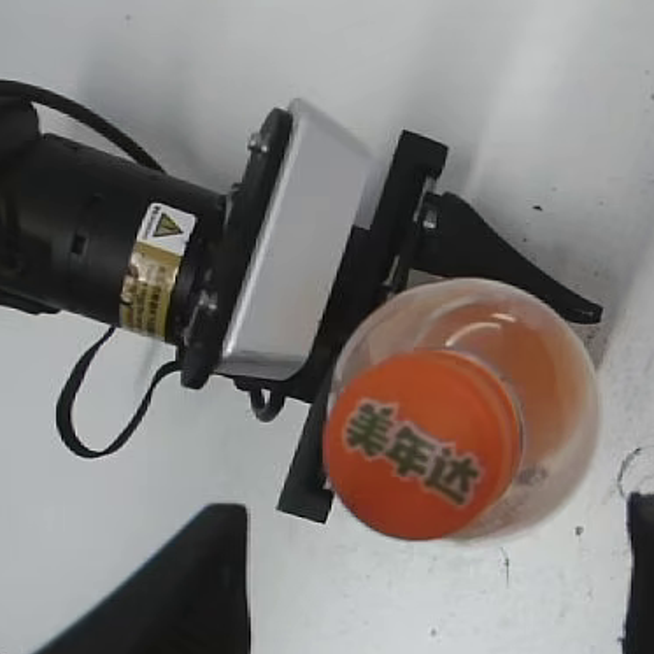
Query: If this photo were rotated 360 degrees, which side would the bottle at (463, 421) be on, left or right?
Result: right
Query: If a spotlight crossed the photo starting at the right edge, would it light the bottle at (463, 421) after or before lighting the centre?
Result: before
